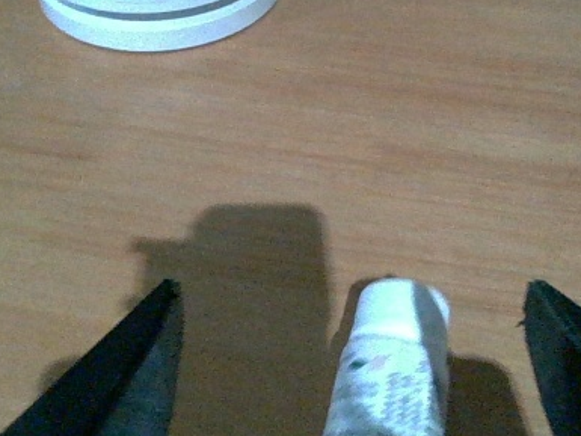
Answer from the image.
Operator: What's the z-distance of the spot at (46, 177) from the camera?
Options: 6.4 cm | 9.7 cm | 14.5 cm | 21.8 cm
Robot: 21.8 cm
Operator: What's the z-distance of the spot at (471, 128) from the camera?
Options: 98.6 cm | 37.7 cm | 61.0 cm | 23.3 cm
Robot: 23.3 cm
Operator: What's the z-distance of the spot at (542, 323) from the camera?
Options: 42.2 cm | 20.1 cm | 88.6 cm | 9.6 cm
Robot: 9.6 cm
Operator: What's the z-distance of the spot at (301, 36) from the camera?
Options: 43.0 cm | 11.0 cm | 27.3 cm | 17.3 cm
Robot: 27.3 cm
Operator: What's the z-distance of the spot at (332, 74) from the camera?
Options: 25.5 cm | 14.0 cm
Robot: 25.5 cm
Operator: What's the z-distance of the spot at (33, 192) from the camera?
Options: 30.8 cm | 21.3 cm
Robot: 21.3 cm
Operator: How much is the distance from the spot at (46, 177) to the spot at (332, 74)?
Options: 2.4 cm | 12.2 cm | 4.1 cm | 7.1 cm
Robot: 12.2 cm
